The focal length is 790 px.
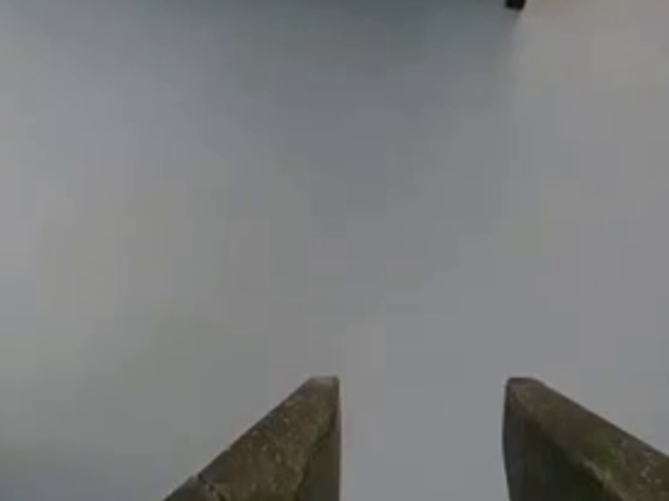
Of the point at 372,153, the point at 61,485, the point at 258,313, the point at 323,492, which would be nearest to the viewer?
the point at 323,492

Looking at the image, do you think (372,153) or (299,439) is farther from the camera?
(372,153)

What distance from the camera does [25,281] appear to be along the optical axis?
14.82 inches

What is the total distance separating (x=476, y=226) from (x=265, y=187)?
10.9 cm

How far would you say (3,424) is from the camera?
13.45 inches

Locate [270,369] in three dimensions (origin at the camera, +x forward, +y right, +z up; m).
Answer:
(0.357, -0.029, -0.054)

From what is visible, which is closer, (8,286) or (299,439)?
(299,439)

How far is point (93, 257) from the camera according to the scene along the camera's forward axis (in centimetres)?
38.3

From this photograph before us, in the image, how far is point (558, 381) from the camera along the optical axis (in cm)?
35.6

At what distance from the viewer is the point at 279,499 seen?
0.069 m

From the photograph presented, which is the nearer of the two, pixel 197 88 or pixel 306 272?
pixel 306 272

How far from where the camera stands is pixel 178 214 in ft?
1.304

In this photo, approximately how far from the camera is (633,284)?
0.382m

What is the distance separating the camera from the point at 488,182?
41.1cm

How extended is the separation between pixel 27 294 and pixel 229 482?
32.9 centimetres

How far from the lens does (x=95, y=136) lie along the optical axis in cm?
42.0

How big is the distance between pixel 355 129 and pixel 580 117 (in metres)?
0.126

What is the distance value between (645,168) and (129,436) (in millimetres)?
295

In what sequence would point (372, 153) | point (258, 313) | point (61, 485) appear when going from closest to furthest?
point (61, 485) < point (258, 313) < point (372, 153)

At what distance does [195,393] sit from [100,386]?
0.042m

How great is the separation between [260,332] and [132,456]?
0.078m

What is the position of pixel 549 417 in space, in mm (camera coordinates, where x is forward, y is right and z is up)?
(90, 25, -19)

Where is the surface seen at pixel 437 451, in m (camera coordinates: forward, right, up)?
(0.339, 0.045, -0.088)
